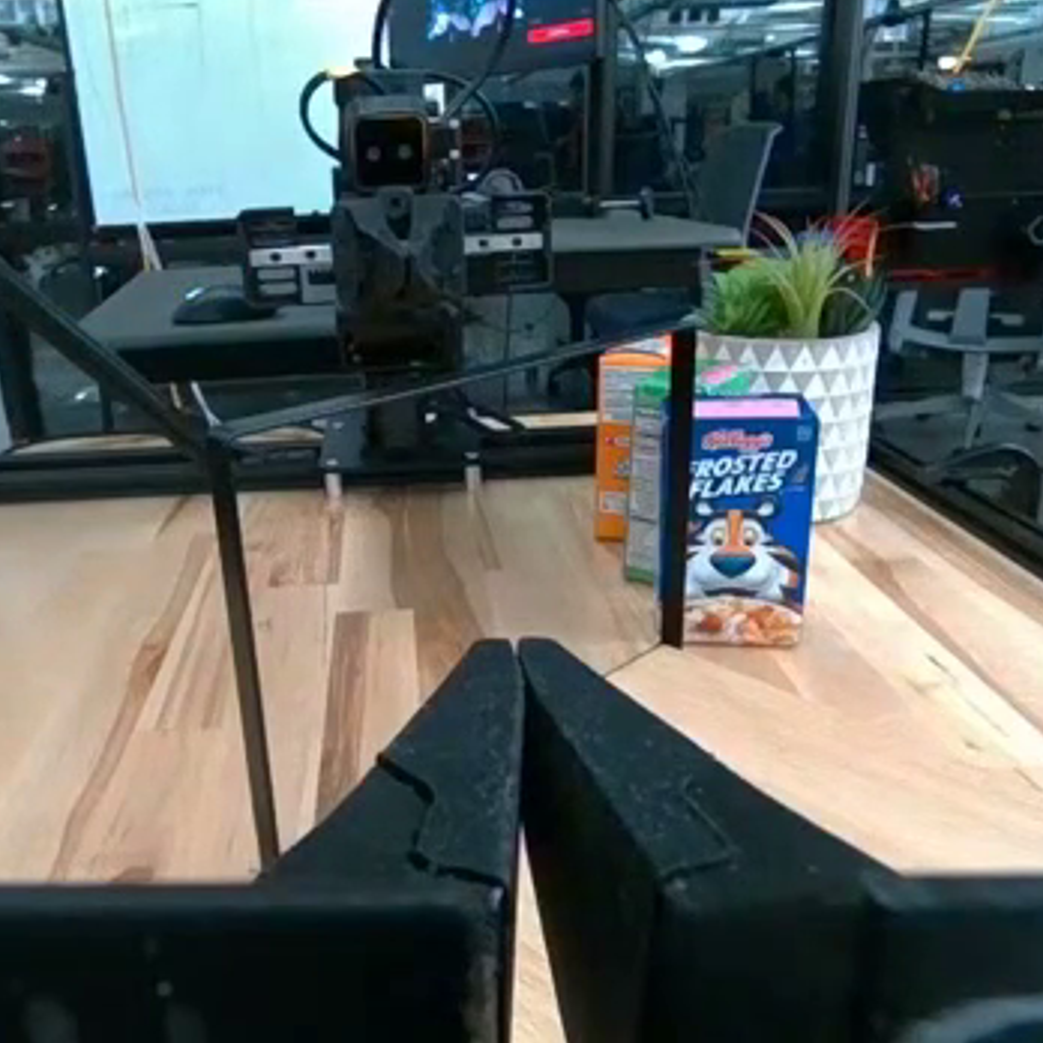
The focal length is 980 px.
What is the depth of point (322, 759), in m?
0.42
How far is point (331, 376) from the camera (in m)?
1.10
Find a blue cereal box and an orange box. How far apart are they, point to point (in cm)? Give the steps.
Blue cereal box: at (756, 433), depth: about 47.0 cm
Orange box: at (630, 361), depth: about 60.7 cm
Gap in the image plane: about 6.5 cm
Depth gap = 60.7 - 47.0 = 13.7 cm
Straight-line distance = sqrt(gap in the image plane^2 + depth gap^2) = sqrt(6.5^2 + 13.7^2) = 15.2 cm
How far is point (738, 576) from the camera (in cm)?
49.6
